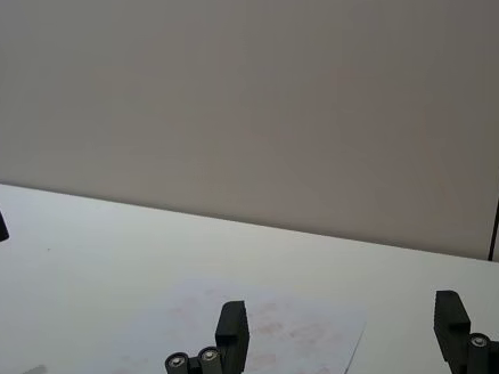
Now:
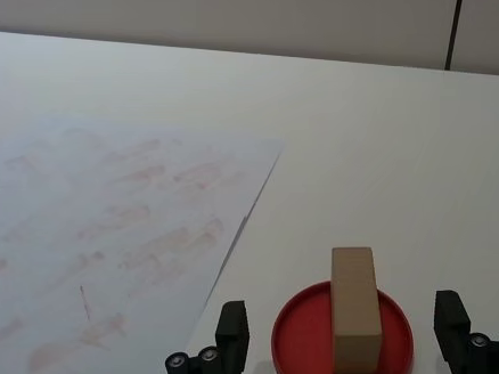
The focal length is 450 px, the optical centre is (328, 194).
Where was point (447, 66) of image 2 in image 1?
[490, 257]
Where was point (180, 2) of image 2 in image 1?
[290, 198]
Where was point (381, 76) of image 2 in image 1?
[438, 263]
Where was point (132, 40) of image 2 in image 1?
[248, 220]
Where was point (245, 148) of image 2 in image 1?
[340, 314]
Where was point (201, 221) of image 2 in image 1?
[313, 369]
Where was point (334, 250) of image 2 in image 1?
out of view
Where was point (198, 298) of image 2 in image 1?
out of view
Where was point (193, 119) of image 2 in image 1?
[299, 288]
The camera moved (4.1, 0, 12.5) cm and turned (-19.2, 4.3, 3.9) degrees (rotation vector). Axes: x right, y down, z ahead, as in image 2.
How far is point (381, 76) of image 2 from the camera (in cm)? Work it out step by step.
Same point in image 1: (438, 263)
Lens distortion: small
Without the rotation = (438, 263) rotated by (19.2, -4.3, -3.9) degrees = (402, 104)
Shift in y = 104 - 76 = 28 px
Pixels from centre = 104 - 194 = -90 px
Depth = (focal length * move down - pixels from centre * move ahead) / shift = (450 * 0 - (-90) * 12.5) / 28 = (0 - (-1125)) / 28 = 1125 / 28 = 40.2 cm
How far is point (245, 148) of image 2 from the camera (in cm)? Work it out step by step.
Same point in image 1: (340, 314)
Lens distortion: small
Without the rotation = (340, 314) rotated by (19.2, -4.3, -3.9) degrees = (309, 161)
Shift in x = 309 - 245 = 64 px
Pixels from centre = 309 - 328 = -19 px
Depth = (focal length * move right - pixels from centre * move ahead) / shift = (450 * 4.1 - (-19) * 12.5) / 64 = (1845 - (-237.5)) / 64 = 2082.5 / 64 = 32.5 cm
